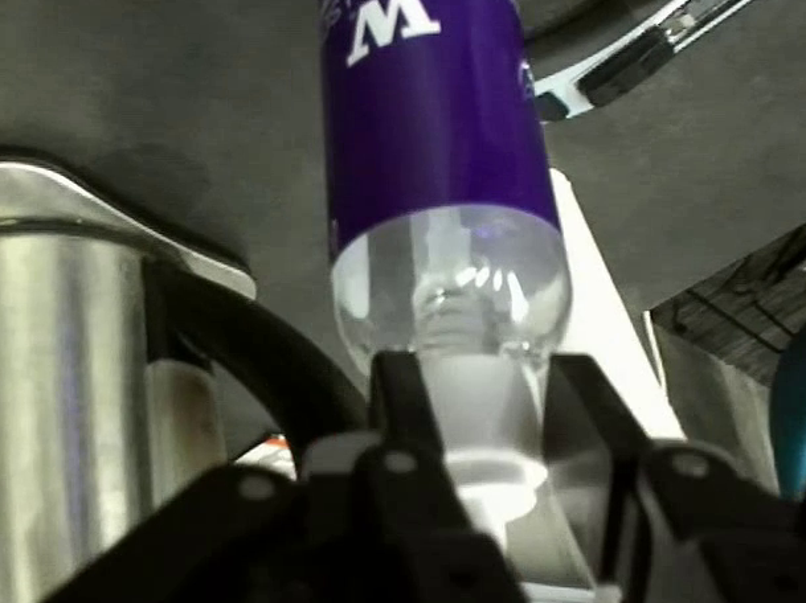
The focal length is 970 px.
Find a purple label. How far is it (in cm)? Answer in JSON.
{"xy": [433, 131], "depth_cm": 18.5}
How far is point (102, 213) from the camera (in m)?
0.375
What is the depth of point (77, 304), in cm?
36.0
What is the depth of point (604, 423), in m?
0.141
